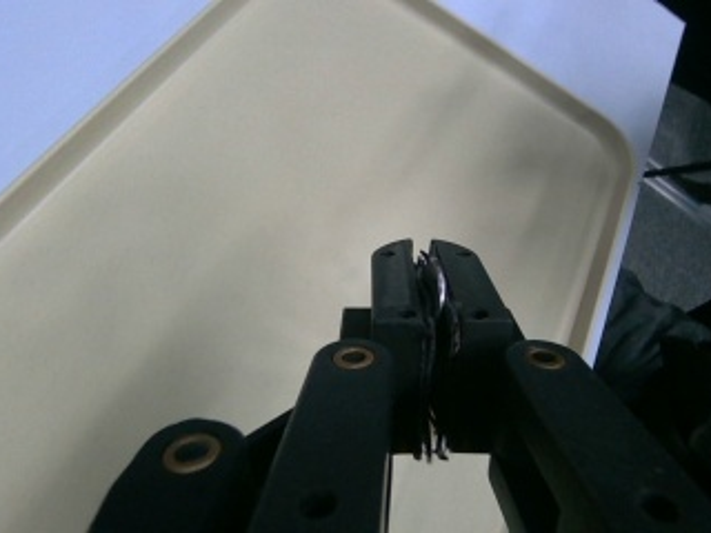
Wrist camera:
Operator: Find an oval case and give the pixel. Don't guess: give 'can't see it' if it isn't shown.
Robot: can't see it
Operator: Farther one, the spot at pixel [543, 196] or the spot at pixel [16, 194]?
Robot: spot at pixel [543, 196]
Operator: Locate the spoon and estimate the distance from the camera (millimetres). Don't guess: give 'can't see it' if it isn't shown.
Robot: can't see it
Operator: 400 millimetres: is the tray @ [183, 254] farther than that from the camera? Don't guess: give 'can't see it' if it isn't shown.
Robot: No
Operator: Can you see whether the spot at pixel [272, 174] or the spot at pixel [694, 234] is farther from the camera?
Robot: spot at pixel [694, 234]
